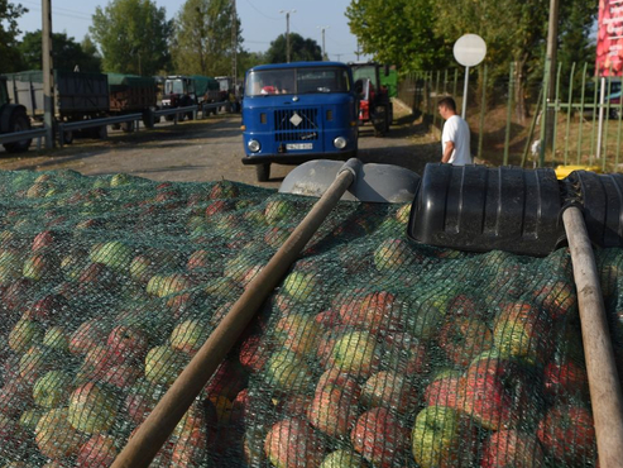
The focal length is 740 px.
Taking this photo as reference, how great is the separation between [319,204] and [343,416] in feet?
3.75

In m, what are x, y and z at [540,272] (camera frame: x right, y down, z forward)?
(0.75, 0.13, 2.52)

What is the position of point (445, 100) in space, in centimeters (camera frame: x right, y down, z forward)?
(176, -177, 997)

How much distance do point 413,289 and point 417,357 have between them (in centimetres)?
32

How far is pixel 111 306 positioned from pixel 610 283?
174cm

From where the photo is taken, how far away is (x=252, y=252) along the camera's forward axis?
2922mm

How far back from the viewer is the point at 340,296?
249 cm

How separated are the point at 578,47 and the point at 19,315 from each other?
2569cm

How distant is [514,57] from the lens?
83.4 ft

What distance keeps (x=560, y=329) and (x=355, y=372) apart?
2.01ft

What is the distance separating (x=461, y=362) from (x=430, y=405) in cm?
17

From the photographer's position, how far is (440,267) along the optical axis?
2789 millimetres

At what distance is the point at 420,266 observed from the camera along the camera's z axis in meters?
2.80

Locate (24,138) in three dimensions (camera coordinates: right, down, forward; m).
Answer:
(-8.13, -2.71, 20.35)

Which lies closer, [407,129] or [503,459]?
[503,459]

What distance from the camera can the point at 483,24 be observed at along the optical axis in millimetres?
24256

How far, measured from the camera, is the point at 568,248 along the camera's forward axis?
2700 mm

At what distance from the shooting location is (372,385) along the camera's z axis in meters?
2.20

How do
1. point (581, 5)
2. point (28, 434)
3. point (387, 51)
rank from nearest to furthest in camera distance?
point (28, 434) < point (581, 5) < point (387, 51)

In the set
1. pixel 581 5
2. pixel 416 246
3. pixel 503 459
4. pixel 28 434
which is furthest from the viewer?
pixel 581 5

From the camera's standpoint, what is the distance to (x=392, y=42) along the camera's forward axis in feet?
123

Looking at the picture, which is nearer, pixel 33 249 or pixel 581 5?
pixel 33 249
